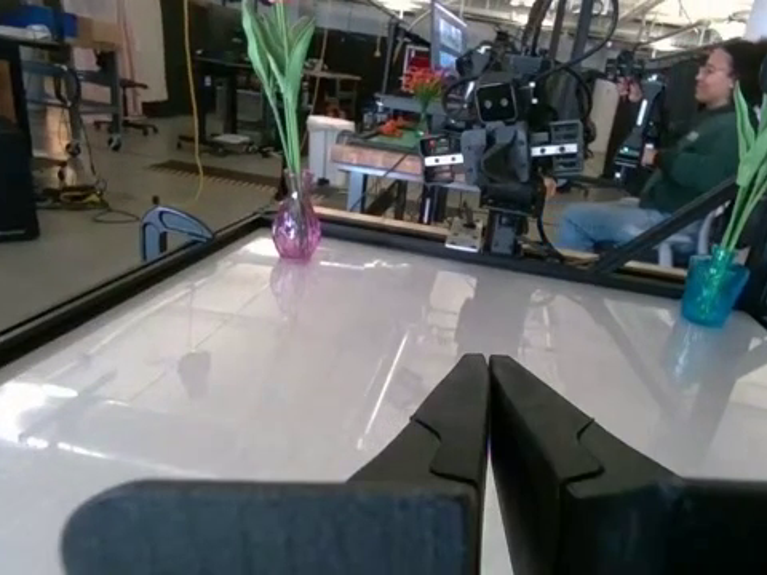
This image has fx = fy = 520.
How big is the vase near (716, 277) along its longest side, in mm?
97 millimeters

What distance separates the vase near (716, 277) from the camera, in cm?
63.6 centimeters

